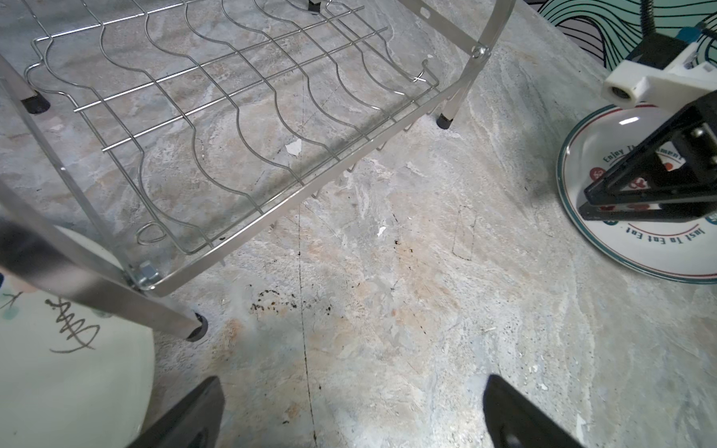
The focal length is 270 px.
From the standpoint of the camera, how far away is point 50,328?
15.2cm

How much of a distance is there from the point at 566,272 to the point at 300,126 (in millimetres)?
291

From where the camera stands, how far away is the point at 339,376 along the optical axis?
0.18 meters

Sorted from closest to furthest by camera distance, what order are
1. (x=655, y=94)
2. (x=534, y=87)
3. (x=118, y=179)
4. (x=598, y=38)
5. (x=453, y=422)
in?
(x=453, y=422), (x=118, y=179), (x=655, y=94), (x=534, y=87), (x=598, y=38)

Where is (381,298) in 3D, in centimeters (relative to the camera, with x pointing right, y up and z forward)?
(1.8, -5.5, 21.2)

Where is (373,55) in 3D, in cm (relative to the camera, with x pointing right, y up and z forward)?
(1.9, 19.9, 34.9)

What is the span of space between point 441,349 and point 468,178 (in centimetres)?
16.8

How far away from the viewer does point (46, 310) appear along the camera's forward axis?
0.509ft

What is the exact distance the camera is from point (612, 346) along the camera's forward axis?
23.7 cm

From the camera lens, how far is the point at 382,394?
0.596 ft

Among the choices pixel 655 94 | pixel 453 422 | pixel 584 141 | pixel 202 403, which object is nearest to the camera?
pixel 202 403

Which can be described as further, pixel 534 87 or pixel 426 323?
pixel 534 87

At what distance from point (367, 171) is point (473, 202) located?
112mm

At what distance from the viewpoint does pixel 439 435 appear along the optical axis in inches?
7.00

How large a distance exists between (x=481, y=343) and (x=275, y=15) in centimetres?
41.0

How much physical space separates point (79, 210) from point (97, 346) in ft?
0.33

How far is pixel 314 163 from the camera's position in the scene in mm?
255

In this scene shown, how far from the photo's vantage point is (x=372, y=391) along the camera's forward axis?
0.18m

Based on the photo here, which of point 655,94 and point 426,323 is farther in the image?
point 655,94

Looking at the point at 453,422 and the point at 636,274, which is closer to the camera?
the point at 453,422

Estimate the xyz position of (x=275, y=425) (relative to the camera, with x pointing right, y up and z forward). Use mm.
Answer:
(-51, -116, 162)

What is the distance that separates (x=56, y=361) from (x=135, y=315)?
0.296ft

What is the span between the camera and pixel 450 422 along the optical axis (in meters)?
0.18
